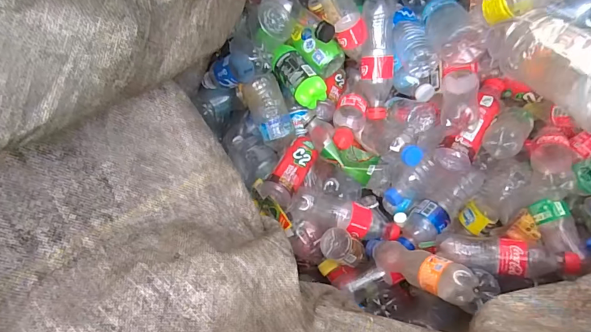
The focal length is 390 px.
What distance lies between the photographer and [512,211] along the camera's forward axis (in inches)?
25.41

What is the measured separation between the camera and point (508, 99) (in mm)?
725

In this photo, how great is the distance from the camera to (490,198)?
652 millimetres

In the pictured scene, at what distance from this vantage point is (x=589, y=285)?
1.390 feet

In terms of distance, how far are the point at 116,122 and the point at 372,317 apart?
0.378 meters

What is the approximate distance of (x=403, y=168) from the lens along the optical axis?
0.658 meters

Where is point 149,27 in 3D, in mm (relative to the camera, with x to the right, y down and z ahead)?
(-133, -125, 365)

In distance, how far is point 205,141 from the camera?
0.481m

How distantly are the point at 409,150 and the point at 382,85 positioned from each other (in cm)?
12.7

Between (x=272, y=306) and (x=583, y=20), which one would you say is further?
(x=583, y=20)

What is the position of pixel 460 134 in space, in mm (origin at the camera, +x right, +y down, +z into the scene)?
(251, -48, 597)

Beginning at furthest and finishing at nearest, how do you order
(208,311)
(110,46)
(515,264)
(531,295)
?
(515,264)
(531,295)
(208,311)
(110,46)

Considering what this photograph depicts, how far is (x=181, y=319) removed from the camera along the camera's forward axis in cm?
37.6

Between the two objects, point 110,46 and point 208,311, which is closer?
point 110,46

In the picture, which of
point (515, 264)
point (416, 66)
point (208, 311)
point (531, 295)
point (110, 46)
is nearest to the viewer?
point (110, 46)

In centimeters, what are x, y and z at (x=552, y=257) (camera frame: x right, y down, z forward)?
(35.8, 12.8, 53.7)

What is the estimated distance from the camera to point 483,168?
2.090 feet

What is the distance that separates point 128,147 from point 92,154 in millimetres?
36

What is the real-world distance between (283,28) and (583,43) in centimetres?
40.4

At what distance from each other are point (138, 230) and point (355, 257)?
33.1 centimetres

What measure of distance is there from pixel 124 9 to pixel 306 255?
503 millimetres

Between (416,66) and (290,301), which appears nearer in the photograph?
(290,301)

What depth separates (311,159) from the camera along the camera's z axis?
661 millimetres
